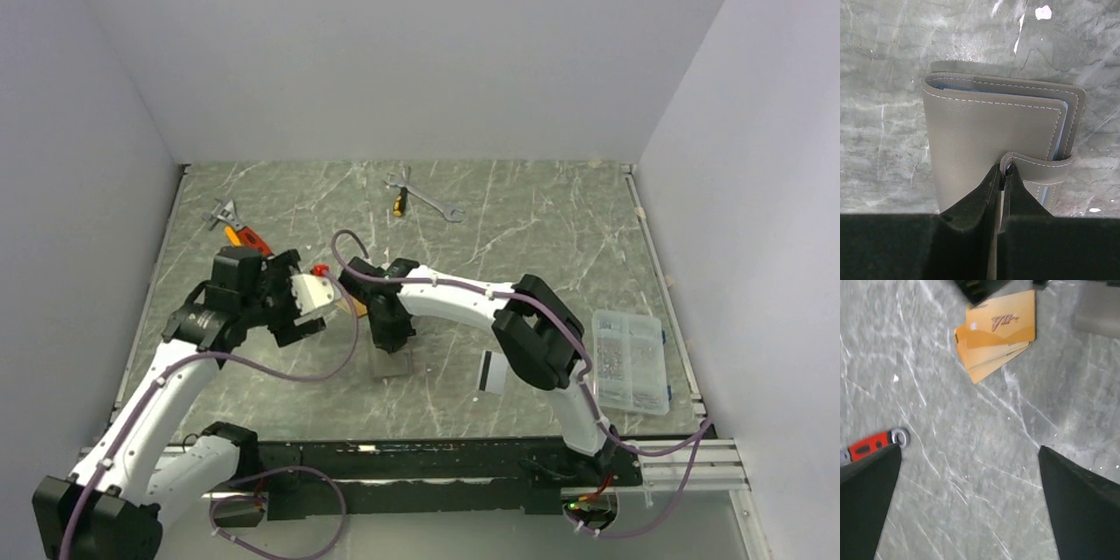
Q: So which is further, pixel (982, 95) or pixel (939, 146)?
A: Pixel (939, 146)
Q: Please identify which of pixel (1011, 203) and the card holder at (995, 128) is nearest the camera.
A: Pixel (1011, 203)
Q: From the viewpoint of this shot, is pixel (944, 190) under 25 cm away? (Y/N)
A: Y
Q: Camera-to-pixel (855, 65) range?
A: Around 13.4 cm
